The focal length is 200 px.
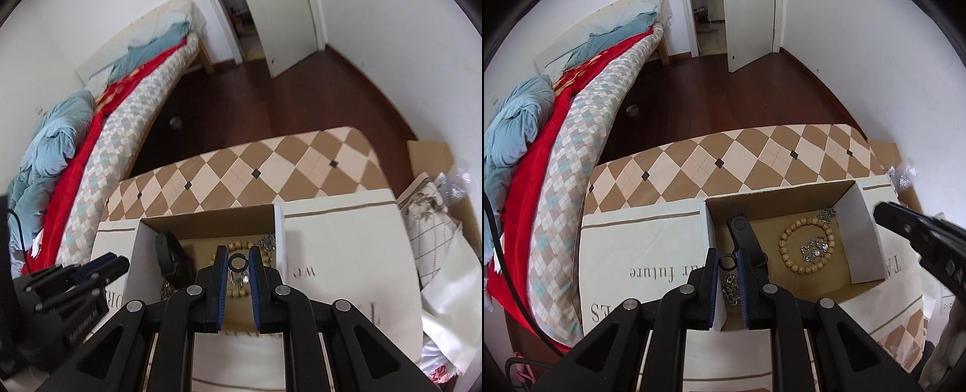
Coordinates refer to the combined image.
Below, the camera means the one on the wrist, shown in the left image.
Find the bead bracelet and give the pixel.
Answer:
(236, 248)

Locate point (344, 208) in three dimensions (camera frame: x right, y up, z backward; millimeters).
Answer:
(137, -16, -232)

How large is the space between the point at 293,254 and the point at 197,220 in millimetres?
121

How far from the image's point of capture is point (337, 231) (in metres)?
0.22

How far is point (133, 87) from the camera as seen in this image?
763 millimetres

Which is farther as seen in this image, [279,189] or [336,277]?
[279,189]

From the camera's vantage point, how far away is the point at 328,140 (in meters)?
0.29

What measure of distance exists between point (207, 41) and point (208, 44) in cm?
3.6

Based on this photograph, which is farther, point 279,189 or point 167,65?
point 167,65

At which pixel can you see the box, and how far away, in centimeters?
[279, 236], 16.9 centimeters

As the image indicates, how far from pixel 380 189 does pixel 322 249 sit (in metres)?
0.12

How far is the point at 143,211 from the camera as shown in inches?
13.32

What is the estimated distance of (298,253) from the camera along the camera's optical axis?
22.2 centimetres

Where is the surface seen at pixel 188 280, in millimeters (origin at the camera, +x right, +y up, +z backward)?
(-66, -107, -227)

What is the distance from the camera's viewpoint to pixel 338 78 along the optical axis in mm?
1120

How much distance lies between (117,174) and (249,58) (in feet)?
6.15

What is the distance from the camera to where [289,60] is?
1.31 m

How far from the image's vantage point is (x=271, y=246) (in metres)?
0.23

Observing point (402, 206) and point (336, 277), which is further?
point (402, 206)
